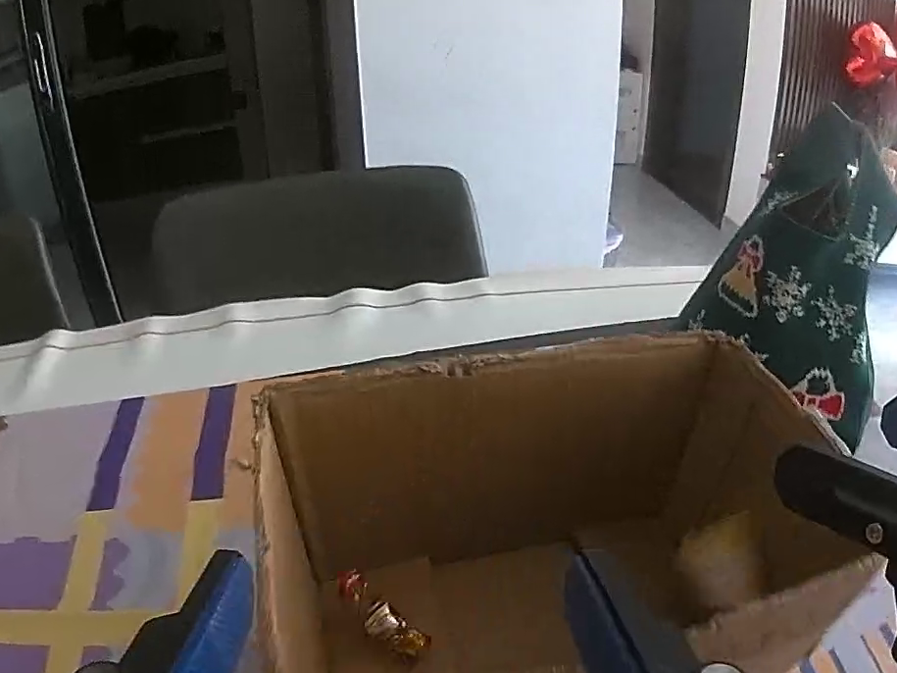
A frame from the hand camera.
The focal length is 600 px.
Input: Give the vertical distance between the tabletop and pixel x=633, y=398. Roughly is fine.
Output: 12 centimeters
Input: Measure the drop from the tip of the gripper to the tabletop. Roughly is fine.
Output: 19 centimeters
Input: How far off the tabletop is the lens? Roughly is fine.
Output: 30 centimeters
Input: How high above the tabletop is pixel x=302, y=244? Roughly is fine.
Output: 5 centimeters
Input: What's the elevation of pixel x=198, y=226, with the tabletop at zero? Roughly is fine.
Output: 8 centimeters
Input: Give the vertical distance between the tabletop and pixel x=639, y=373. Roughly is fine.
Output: 13 centimeters
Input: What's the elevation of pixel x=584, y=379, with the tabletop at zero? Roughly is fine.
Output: 13 centimeters
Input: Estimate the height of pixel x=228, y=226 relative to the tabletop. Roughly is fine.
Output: 7 centimeters
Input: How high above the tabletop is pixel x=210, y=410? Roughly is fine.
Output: 0 centimeters
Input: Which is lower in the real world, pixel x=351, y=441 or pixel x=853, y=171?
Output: pixel x=351, y=441
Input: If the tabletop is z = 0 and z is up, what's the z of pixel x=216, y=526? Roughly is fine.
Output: 0 centimeters
